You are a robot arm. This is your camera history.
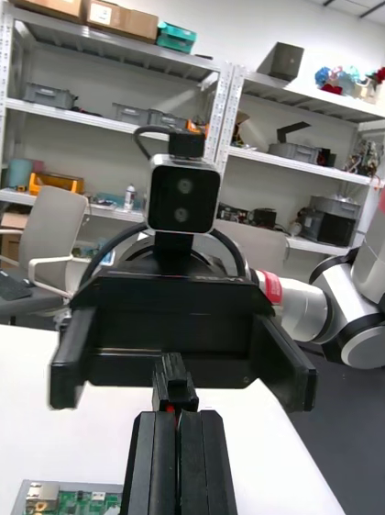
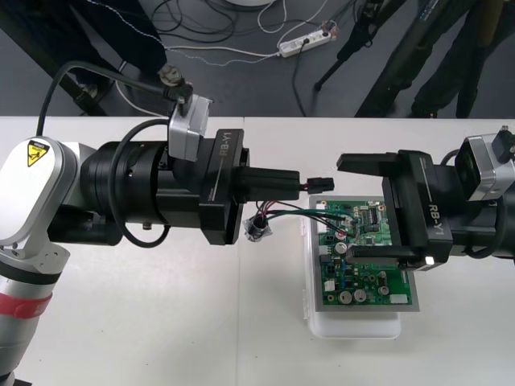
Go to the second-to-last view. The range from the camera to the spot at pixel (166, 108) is 2.6 m.
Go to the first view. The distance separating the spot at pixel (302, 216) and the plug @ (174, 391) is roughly 3.0 m.
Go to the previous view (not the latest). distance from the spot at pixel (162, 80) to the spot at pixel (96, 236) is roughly 1.2 m
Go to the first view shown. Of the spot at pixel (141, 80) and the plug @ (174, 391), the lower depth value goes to the plug @ (174, 391).
